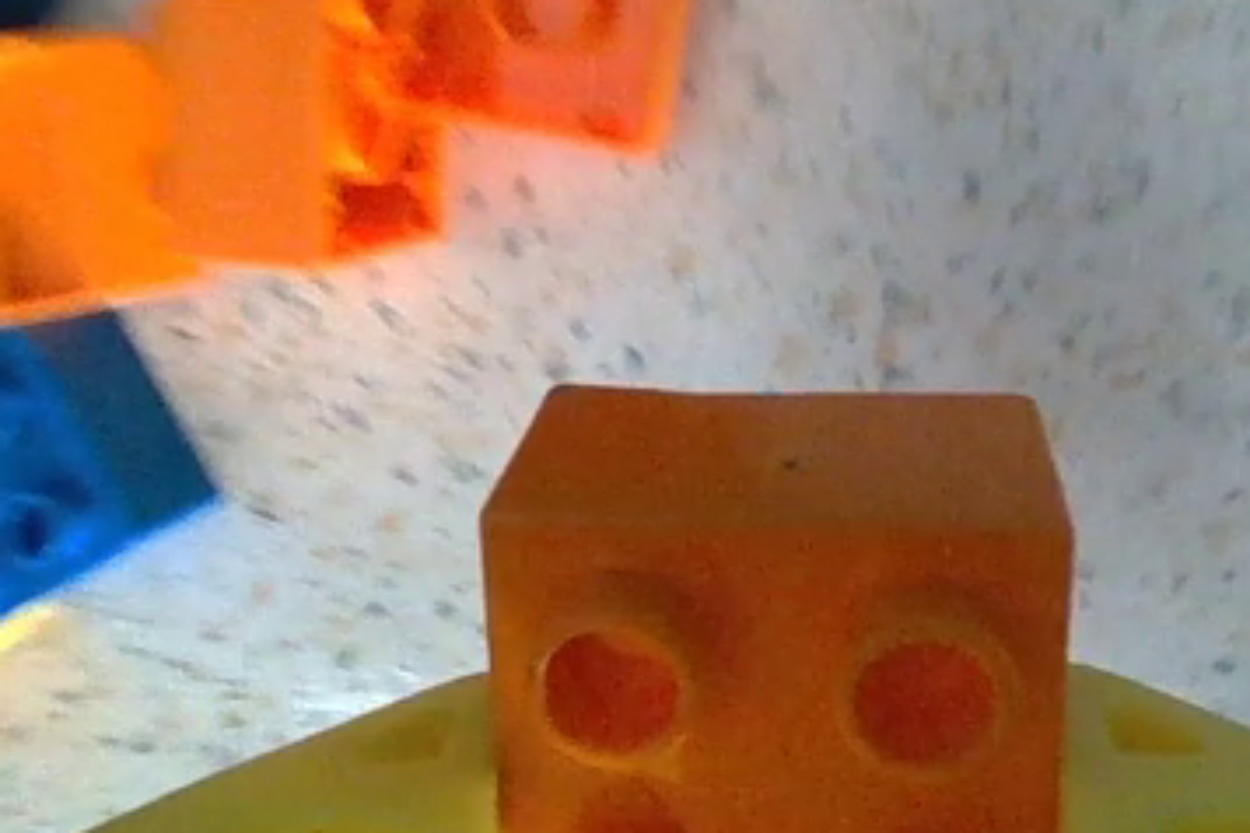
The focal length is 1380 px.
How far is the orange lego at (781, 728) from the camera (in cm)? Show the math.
Actual size: about 3.1 cm
Edge pixels: (495, 728), (1062, 728)
Apparent size = 1062 - 495 = 567 px
Distance = focal length * actual size / apparent size = 1380 * 3.1 / 567 = 7.5 cm
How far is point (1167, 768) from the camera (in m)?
0.075
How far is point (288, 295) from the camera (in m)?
0.177
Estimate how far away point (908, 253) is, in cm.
16.2
